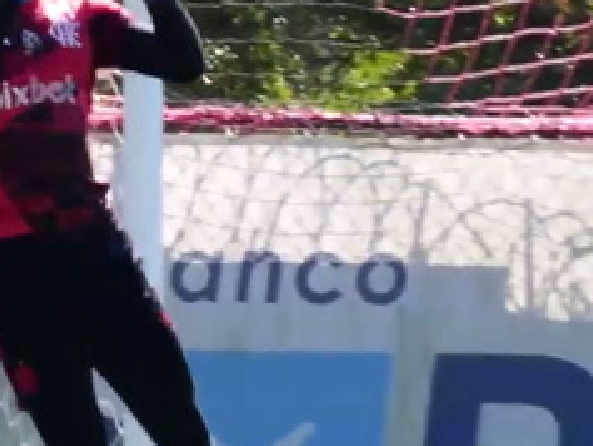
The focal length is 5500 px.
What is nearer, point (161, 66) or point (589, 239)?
point (161, 66)

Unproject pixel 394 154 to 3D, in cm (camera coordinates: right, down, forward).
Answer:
(27, -19, 1526)

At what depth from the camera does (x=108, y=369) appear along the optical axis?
1069 cm

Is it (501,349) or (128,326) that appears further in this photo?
(501,349)

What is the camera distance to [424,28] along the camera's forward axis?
18.6 metres

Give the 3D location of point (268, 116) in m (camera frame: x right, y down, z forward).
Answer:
(-0.08, -0.30, 15.29)

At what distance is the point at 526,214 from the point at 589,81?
331 centimetres

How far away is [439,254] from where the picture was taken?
1523 centimetres

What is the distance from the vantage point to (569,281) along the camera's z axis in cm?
1537

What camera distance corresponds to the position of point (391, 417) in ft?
49.8

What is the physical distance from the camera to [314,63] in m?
19.0

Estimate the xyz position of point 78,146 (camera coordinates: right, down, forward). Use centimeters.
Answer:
(-43, -15, 1074)

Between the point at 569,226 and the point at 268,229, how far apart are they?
0.88 metres

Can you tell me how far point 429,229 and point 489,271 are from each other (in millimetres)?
212

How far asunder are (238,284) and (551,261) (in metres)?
0.93

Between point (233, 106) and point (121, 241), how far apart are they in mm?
5827

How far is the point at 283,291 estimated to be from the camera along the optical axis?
1507 cm

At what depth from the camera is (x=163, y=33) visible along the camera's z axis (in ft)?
35.3

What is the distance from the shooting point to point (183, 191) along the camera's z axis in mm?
15076

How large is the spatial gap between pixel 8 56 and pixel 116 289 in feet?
1.62
